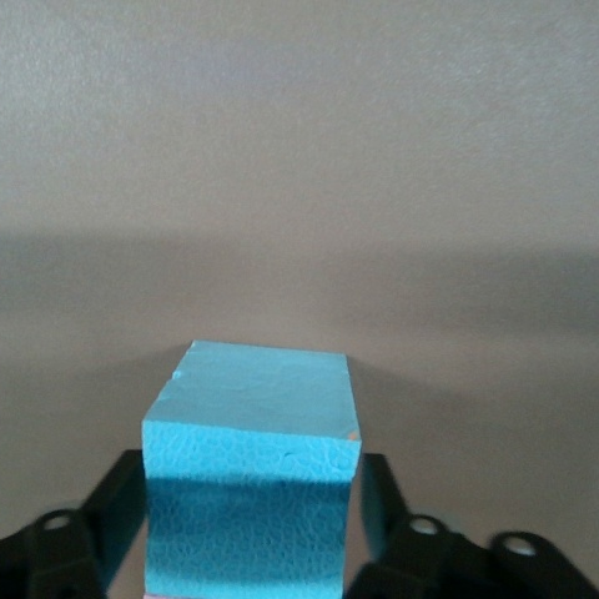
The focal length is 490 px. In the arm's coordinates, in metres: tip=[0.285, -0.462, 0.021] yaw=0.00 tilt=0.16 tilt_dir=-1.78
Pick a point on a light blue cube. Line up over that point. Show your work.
Light blue cube: pixel (251, 474)
Going straight down, the gripper lands at: (254, 487)
Offset right in the image: about 0.004 m
Offset up in the image: about 0.028 m
Image right, in the arm's axes = (cos(yaw), sin(yaw)) = (cos(0.00), sin(0.00)) = (1.000, 0.000)
Image up, in the arm's axes = (-sin(yaw), cos(yaw)) = (0.000, 1.000)
Move = offset right * image right + offset up * image up = 0.004 * (1.000, 0.000) + 0.028 * (0.000, 1.000) = (0.004, 0.028) m
New position = tip + move = (0.285, -0.462) + (0.004, 0.028) = (0.289, -0.434) m
Distance to move = sqrt(0.004^2 + 0.028^2) = 0.028 m
Lined up to begin with (within 0.02 m)? 0.028 >= 0.02, so no
